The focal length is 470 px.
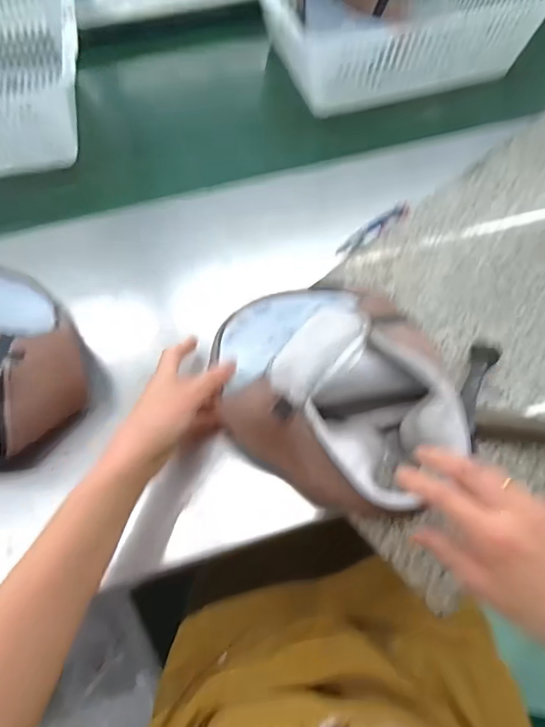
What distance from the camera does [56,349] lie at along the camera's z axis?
447 mm

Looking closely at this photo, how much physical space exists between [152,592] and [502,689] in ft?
1.996

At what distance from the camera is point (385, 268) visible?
499 mm

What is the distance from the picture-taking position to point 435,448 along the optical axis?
1.090ft

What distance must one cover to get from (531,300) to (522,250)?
0.222 feet

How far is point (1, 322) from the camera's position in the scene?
467 millimetres

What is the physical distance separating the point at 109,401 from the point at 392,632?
1.284 feet

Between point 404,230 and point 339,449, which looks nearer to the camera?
point 339,449

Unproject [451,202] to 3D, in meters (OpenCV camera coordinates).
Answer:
(0.202, -0.181, 0.534)

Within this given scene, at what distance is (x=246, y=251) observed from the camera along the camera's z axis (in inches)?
21.51

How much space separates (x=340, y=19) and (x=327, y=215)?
392mm

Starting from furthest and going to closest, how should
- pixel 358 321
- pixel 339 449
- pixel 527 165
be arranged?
pixel 527 165 → pixel 358 321 → pixel 339 449

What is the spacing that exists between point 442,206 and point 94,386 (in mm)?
420

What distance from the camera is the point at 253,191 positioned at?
55.2 centimetres

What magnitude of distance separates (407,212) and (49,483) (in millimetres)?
461

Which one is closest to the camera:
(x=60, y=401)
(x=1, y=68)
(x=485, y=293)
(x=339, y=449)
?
(x=339, y=449)

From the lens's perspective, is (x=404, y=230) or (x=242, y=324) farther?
(x=404, y=230)

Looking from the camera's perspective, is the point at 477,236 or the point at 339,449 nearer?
the point at 339,449

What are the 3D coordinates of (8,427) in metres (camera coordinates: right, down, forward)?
(-0.221, 0.054, 0.404)

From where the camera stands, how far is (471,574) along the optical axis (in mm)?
284

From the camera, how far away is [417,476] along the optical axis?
1.008 ft

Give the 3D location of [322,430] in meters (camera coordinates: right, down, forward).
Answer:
(0.038, 0.050, 0.347)

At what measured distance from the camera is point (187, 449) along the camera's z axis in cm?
47.0
